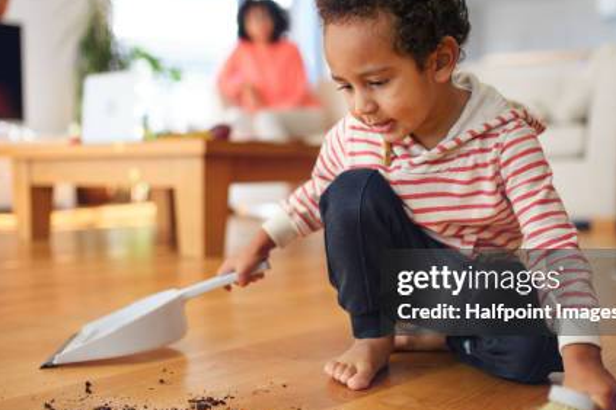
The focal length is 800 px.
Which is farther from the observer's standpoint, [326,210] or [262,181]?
[262,181]

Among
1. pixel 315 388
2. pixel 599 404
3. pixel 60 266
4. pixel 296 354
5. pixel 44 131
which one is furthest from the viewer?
pixel 44 131

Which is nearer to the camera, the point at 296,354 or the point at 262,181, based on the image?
the point at 296,354

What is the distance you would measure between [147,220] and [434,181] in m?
2.79

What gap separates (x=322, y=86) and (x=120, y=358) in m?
3.39

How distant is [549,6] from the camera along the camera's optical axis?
9535 millimetres

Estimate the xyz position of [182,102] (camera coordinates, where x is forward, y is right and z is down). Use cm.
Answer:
(586, -92, -75)

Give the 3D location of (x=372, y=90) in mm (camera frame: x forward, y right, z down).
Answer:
(857, 69, -122)

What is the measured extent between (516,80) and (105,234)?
1744 mm

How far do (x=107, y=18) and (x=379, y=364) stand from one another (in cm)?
417

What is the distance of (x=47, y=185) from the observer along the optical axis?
2630 millimetres

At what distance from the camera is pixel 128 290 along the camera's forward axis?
5.23 ft

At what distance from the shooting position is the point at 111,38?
4.68m

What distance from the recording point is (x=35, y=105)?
462cm

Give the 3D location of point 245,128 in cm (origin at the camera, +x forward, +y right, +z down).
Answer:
(389, -30, -37)

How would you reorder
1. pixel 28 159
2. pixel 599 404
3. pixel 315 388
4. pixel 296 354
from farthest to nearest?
pixel 28 159 → pixel 296 354 → pixel 315 388 → pixel 599 404

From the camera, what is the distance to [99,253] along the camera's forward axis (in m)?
2.26

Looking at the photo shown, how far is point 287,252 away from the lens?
7.59 feet

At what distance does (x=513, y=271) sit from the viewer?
919 mm

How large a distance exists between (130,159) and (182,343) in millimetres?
1199

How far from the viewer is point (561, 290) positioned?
78 cm

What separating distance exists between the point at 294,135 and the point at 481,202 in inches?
120

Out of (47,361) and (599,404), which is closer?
(599,404)
